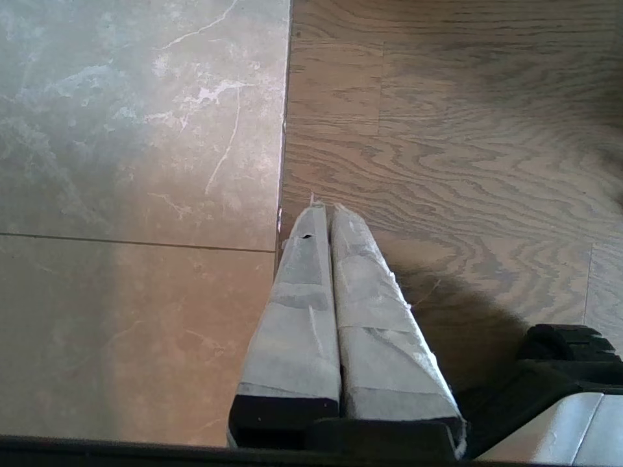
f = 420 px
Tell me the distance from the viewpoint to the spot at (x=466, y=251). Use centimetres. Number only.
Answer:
59.8
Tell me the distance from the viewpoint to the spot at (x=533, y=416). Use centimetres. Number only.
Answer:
35.5
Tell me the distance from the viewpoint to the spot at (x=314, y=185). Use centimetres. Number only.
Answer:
58.9
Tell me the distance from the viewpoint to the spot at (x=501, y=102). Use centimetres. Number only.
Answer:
58.9
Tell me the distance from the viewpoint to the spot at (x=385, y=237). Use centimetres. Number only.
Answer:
59.3
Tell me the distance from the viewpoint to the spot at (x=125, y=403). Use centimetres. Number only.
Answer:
58.9
